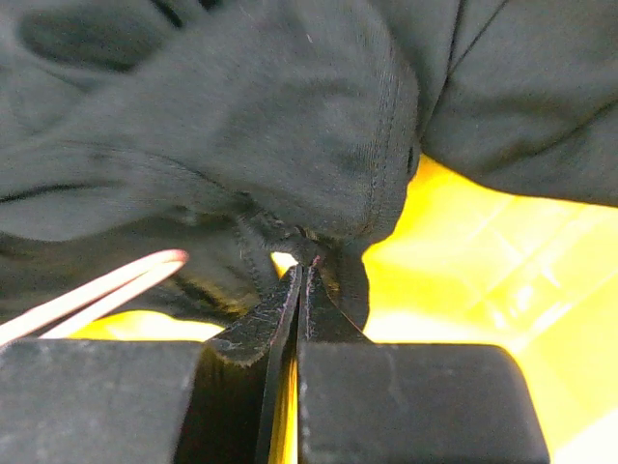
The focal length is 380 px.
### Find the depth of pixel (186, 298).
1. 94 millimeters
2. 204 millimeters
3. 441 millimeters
2. 204 millimeters

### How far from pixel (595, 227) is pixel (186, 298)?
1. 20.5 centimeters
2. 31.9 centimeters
1. 20.5 centimeters

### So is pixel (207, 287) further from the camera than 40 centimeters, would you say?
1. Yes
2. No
2. No

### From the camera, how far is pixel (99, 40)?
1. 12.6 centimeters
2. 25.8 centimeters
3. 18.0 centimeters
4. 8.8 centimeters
1. 12.6 centimeters

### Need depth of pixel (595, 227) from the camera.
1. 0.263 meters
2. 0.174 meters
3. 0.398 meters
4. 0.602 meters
2. 0.174 meters

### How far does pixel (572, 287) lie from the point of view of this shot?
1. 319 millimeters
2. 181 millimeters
2. 181 millimeters

